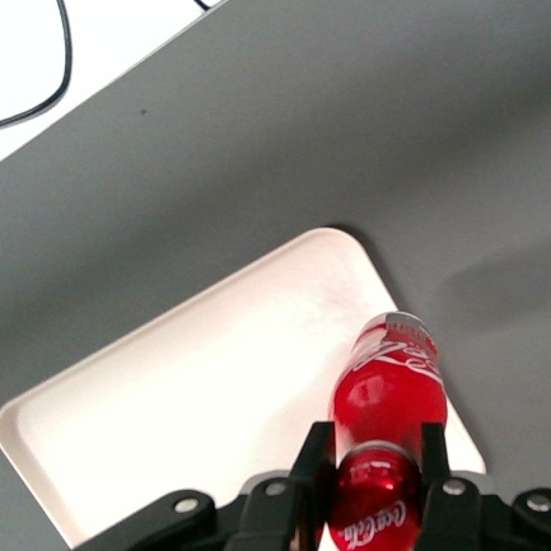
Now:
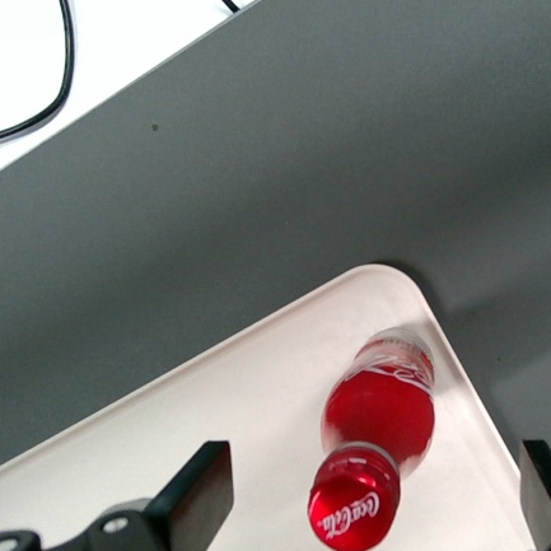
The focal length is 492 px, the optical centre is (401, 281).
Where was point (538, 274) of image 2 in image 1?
[462, 235]
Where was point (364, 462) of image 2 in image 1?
moved
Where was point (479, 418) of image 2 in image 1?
hidden
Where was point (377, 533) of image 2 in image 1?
moved
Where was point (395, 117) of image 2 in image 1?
[342, 103]
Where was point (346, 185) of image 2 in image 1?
[303, 161]
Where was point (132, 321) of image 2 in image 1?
[134, 273]
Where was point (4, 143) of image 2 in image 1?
[19, 124]
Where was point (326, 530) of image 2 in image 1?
moved
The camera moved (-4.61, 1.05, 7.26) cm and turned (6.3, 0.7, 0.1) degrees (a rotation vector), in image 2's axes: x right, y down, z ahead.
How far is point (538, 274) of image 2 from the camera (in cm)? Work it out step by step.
Match in image 1: (462, 235)
Lens distortion: small
Without the rotation = (462, 235) rotated by (-6.3, -0.7, -0.1) degrees = (456, 289)
Shift in x = 456 − 538 = -82 px
Pixels from centre = 456 − 401 = 55 px
Depth = (focal length × move right − pixels from centre × move ahead) / shift = (492 × (-4.61) − 55 × 7.26) / (-82) = (-2268.12 − 399.3) / (-82) = -2667.42 / (-82) = 32.5 cm
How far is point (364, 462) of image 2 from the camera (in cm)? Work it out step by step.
Match in image 1: it moved, so can't triangulate
Estimated depth ≈ 15.9 cm
